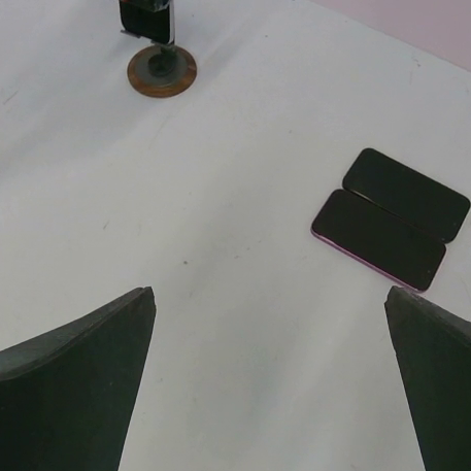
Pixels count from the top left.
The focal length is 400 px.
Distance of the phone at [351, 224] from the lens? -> 45.8 cm or so.
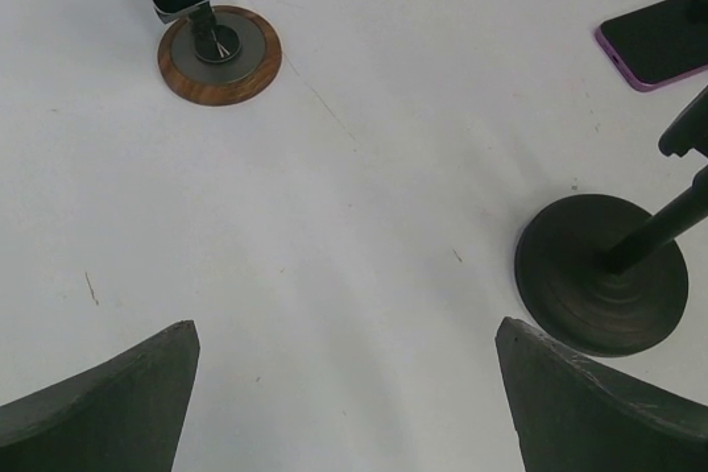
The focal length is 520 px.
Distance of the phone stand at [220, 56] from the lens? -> 38.0 cm or so.
